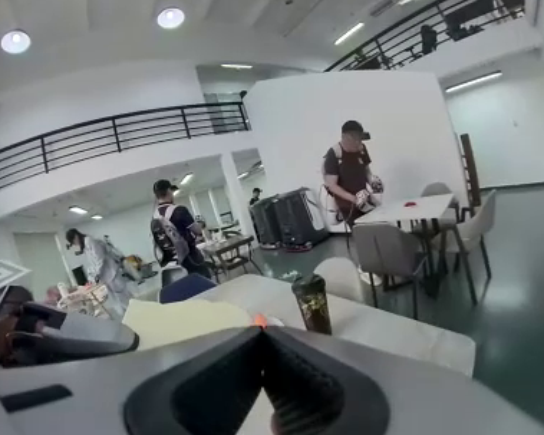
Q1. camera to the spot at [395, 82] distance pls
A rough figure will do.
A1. Roughly 229 cm.

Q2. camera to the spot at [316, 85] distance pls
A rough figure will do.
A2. Roughly 322 cm.

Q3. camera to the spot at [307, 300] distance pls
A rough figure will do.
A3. Roughly 51 cm.

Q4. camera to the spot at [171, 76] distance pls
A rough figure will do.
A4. Roughly 425 cm.

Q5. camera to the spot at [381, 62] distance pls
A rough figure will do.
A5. Roughly 351 cm.

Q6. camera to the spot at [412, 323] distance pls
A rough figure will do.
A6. Roughly 50 cm.

